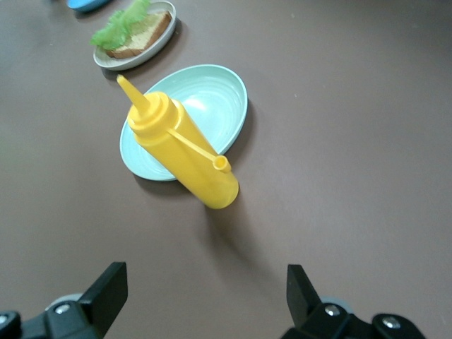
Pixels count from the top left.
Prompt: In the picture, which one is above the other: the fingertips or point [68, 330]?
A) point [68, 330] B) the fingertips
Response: B) the fingertips

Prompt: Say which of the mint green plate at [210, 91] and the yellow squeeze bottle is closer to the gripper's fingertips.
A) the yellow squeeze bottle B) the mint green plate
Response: A) the yellow squeeze bottle

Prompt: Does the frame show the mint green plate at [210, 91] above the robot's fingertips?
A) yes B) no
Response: A) yes

